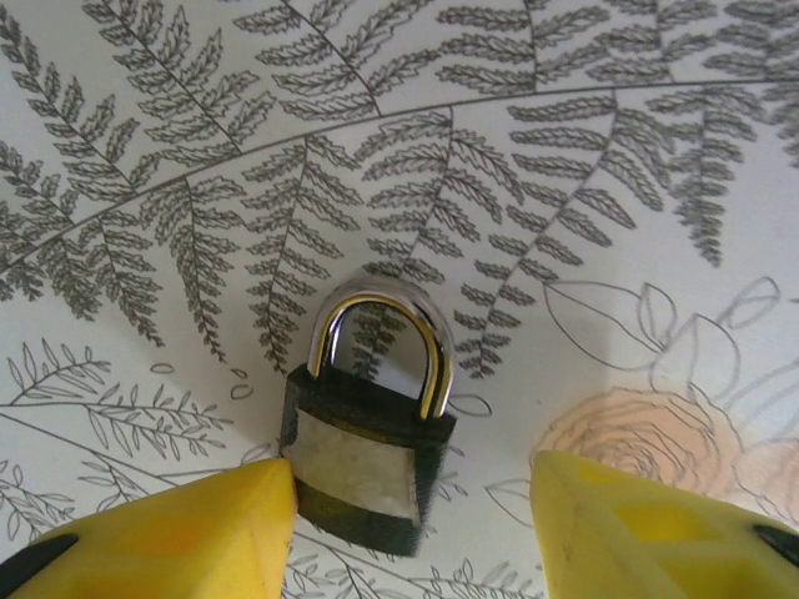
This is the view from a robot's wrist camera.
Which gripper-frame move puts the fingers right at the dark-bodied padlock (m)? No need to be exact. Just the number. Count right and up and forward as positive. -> -0.01, 0.01, 0.00
